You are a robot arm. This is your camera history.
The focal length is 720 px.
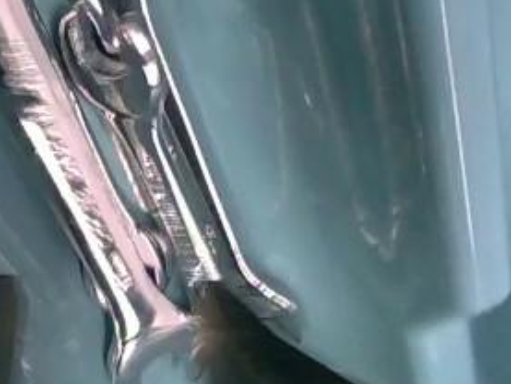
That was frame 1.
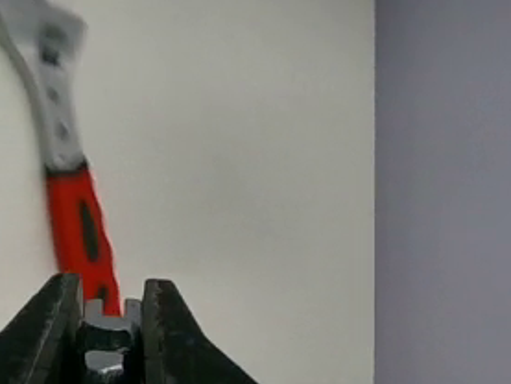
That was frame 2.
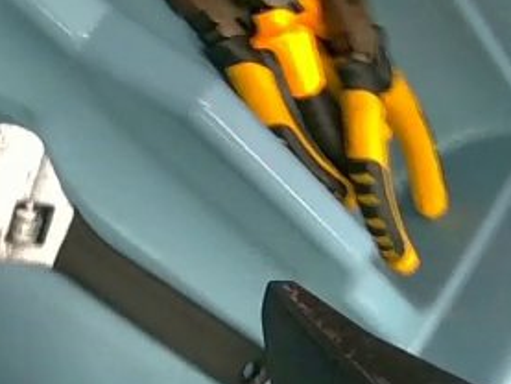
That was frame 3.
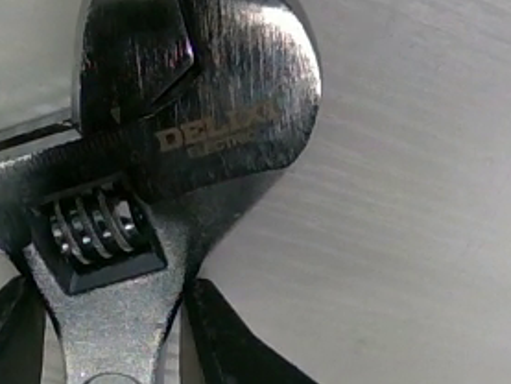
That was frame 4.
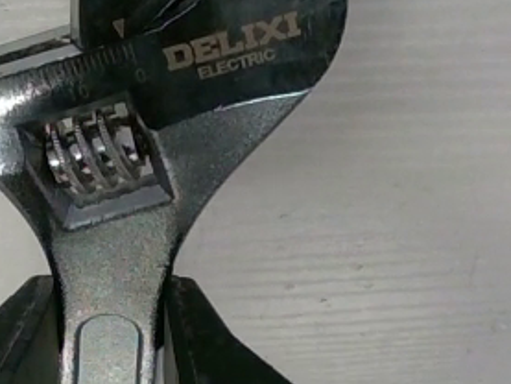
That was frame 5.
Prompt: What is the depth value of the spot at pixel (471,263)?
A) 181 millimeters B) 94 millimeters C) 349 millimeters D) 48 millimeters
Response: A)

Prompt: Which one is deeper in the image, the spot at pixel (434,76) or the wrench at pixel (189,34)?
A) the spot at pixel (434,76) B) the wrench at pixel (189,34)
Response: A)

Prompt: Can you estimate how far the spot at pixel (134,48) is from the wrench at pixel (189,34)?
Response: 8 millimeters.

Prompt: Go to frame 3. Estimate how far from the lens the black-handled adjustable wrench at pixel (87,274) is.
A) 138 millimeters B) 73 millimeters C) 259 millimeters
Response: C)

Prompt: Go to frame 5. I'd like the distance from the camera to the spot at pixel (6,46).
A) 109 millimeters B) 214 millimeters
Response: A)

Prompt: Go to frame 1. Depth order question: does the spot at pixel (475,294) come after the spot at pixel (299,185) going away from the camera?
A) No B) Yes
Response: A)

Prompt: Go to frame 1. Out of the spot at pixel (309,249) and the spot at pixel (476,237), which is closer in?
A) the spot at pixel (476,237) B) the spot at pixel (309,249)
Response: A)

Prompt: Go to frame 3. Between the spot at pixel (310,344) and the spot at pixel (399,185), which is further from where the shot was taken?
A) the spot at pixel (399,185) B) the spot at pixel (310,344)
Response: A)

